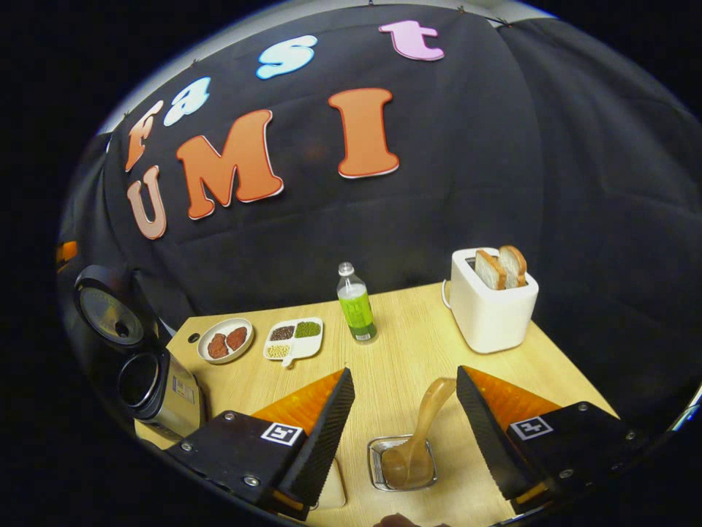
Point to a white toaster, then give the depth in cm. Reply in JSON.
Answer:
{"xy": [492, 304], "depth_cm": 31.9}

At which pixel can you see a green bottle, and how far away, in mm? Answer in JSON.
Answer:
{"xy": [355, 304], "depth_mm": 453}

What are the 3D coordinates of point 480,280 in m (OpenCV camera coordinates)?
(0.222, 0.034, 0.360)

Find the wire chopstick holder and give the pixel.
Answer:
[376, 470]

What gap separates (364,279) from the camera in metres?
0.716

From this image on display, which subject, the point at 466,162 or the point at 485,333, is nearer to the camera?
the point at 485,333

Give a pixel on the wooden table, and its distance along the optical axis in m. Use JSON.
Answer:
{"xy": [404, 351], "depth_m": 0.445}

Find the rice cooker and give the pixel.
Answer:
(152, 384)

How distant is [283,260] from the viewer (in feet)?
2.302

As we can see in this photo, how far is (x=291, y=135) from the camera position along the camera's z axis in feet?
1.765

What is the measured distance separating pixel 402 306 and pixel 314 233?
33.4cm

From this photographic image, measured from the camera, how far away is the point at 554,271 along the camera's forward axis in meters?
0.556

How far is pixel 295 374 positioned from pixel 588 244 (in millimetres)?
856

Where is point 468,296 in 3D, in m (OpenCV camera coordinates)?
(0.212, 0.070, 0.384)

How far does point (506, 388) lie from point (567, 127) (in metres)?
0.766

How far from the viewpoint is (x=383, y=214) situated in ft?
2.056

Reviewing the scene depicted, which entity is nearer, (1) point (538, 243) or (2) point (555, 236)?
(2) point (555, 236)

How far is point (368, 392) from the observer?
365 mm

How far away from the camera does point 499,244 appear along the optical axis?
64.5 cm

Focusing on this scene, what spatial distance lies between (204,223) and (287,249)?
1.015 feet

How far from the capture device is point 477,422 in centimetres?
7.8

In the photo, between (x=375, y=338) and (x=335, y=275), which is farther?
(x=335, y=275)

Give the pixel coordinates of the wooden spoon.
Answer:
[428, 421]
